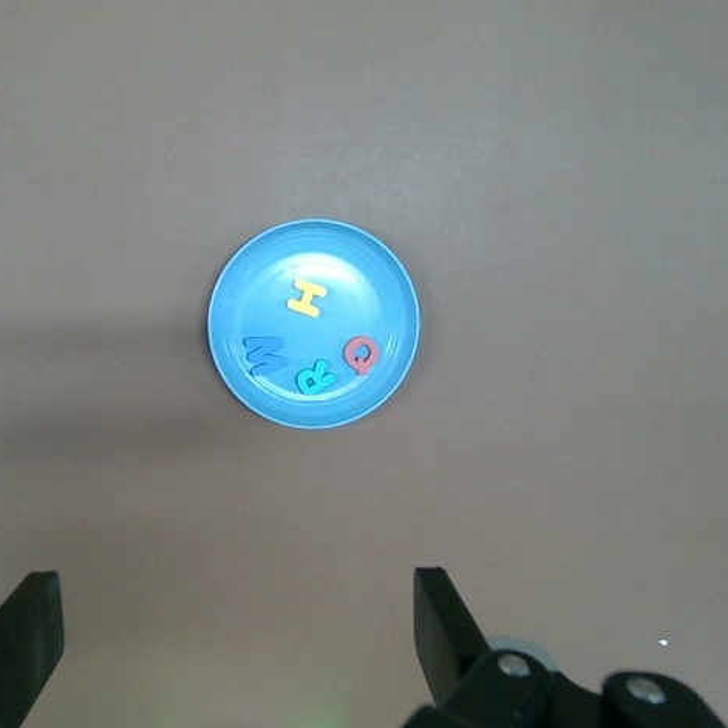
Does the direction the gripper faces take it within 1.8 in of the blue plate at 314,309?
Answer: No
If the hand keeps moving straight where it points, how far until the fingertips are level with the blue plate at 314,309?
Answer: Around 41.9 cm forward.
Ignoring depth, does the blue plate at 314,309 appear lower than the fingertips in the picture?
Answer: No.
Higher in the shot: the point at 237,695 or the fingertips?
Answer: In the shot, the fingertips appear higher than the point at 237,695.
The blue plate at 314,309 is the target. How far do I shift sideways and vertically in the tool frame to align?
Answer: Move the gripper 4.9 cm right and 5.9 cm up.
